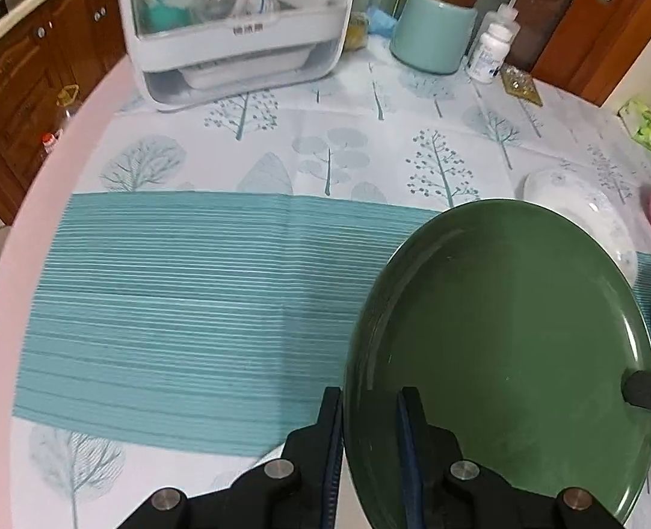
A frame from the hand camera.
(1) Based on this photo, what's the distance between the spot at pixel (349, 32) and the spot at pixel (612, 51), in mm?
Solution: ~516 mm
(2) How far is the spot at pixel (349, 32) from where the picture was taken, in mm?
Solution: ~470 mm
(3) Less than 92 mm from the camera: is that where the spot at pixel (77, 493) is? Return a boolean.
Solution: false
(4) So how far away from us is the spot at pixel (612, 51) in this picture, in mm?
Solution: ~469 mm
(5) Depth to the spot at pixel (354, 211), please. [mm]
Solution: ~346 mm
(6) Find the depth of the spot at pixel (565, 226). [mm]
Solution: ~153 mm
(7) i need the depth for the spot at pixel (346, 279)
[mm]
Solution: ~310 mm
